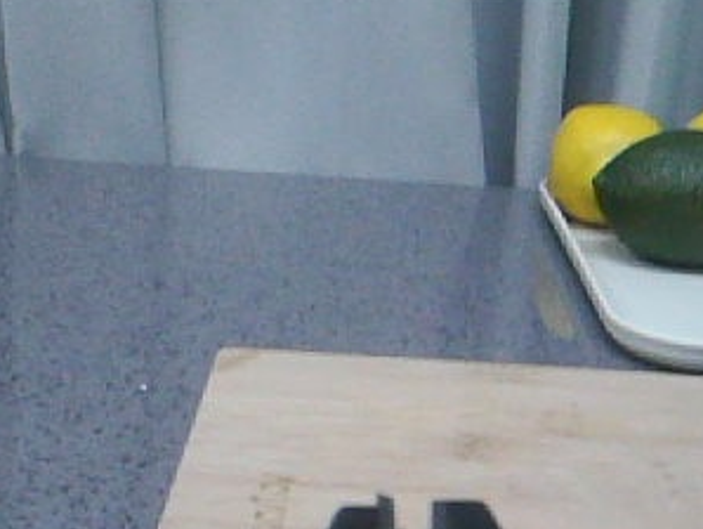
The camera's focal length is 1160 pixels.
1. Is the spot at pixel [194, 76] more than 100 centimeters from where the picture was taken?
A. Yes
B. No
B
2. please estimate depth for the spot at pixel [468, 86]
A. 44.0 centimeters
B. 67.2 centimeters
B
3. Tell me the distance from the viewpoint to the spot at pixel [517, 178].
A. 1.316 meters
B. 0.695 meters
B
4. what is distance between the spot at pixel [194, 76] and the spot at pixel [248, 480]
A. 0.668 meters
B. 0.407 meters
B
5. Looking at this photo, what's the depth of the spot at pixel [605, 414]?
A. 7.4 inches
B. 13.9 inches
B
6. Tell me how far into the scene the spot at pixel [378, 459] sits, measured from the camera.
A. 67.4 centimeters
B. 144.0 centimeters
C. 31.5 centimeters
C
